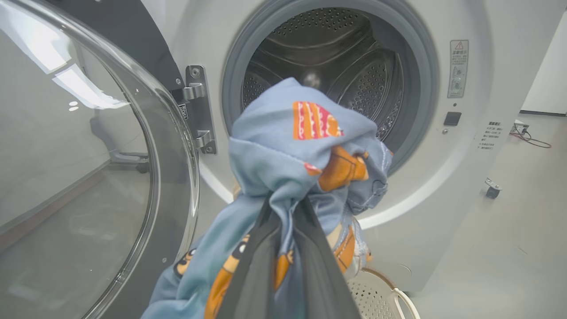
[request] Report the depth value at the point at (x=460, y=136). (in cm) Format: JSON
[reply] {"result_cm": 30.7}
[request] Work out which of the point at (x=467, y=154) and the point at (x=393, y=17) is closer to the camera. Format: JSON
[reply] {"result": "point at (x=393, y=17)"}
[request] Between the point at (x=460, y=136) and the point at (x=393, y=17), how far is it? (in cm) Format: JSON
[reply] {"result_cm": 19.5}
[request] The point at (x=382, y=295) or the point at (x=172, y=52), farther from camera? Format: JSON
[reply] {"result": "point at (x=382, y=295)"}
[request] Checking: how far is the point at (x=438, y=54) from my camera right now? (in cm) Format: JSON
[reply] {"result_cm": 27.4}
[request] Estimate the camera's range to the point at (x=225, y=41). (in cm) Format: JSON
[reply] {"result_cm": 26.5}
